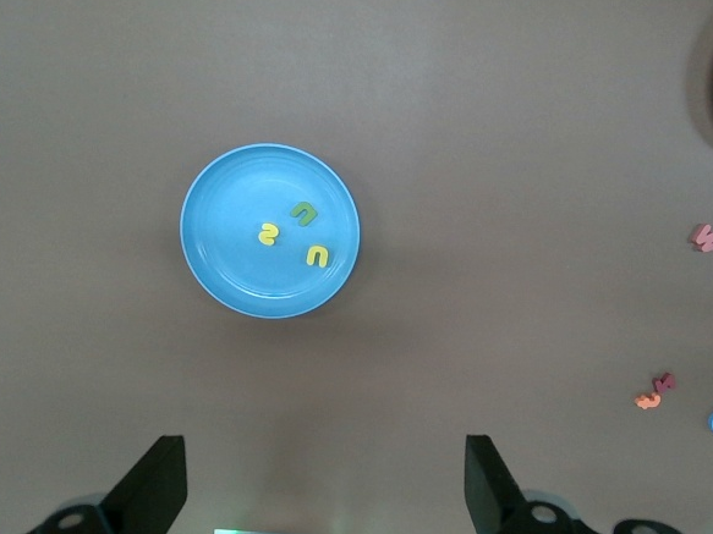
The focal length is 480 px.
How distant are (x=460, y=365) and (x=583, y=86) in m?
0.360

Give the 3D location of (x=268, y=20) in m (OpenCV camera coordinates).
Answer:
(-0.092, -0.259, 0.493)

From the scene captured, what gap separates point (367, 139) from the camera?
530mm

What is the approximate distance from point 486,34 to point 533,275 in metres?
0.282

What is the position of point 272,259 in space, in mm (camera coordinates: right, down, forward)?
(-99, -9, 556)

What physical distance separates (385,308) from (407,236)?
3.67 inches

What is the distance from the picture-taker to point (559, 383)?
0.622 metres

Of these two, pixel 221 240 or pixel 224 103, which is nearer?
pixel 224 103

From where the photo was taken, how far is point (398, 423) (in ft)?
2.051

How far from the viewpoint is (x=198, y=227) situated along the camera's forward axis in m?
0.536

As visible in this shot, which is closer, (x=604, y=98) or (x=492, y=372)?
(x=604, y=98)

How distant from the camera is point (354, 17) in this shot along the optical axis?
19.54 inches

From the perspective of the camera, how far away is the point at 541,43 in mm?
511

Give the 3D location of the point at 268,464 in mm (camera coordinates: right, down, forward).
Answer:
(-118, 265, 632)

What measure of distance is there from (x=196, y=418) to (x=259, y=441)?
88 mm

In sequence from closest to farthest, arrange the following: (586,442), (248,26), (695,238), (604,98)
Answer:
1. (248,26)
2. (604,98)
3. (695,238)
4. (586,442)

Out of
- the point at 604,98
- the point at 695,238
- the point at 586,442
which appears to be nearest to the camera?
the point at 604,98

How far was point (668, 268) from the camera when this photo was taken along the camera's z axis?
23.08 inches

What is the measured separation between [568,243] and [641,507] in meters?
0.423

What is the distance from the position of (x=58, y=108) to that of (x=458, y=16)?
1.443 ft

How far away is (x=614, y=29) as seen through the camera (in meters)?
0.511

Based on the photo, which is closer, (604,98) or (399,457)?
(604,98)

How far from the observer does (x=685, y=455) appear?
0.661 meters
